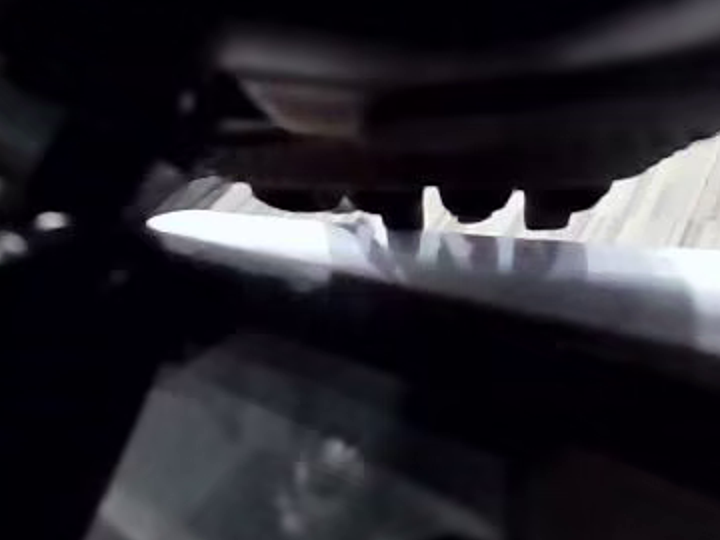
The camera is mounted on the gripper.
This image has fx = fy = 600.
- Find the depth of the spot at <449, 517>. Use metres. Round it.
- 0.10 metres.
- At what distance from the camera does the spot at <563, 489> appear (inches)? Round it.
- 4 inches.
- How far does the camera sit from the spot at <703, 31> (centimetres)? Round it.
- 4 centimetres.
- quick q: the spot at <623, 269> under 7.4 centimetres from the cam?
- No.
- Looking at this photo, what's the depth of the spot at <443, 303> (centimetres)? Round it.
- 12 centimetres.
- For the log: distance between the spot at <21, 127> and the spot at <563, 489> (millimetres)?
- 94 millimetres.
